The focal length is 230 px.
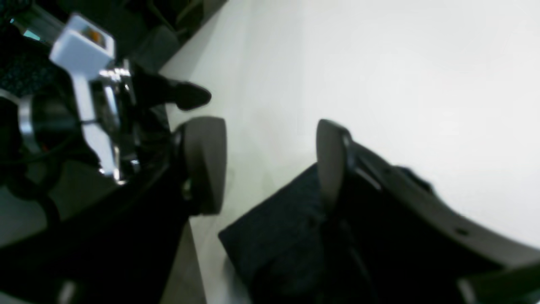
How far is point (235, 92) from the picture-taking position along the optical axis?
0.348 m

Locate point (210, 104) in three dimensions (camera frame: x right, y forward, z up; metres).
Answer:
(-0.096, 0.371, 0.077)

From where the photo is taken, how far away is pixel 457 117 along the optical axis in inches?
7.36

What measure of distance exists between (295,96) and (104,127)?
0.204 meters

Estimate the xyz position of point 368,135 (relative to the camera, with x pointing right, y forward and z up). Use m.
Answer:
(0.092, 0.218, 0.016)

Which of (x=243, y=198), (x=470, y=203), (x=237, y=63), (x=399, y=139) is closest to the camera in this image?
(x=470, y=203)

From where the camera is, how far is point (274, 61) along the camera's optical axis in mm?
334

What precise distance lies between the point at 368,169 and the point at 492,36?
0.753ft

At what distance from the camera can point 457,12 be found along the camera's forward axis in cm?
22.5

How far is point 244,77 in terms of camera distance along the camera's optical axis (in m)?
0.354

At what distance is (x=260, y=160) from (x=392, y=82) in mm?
160

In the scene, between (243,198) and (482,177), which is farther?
(243,198)

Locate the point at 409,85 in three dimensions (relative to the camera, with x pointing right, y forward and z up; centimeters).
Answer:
(13.1, 21.9, 6.3)

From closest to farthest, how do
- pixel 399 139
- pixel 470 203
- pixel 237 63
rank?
pixel 470 203 → pixel 399 139 → pixel 237 63

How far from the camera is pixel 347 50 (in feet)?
0.901

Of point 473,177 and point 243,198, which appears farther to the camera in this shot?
point 243,198

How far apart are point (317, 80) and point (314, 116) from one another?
0.051 meters

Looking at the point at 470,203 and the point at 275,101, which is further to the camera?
the point at 275,101

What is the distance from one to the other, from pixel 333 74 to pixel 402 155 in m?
0.126

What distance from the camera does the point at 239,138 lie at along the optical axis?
0.302m

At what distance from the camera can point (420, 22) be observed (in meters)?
0.240

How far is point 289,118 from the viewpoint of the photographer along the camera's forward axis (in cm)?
27.4

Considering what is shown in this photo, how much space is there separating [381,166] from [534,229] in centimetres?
14.4
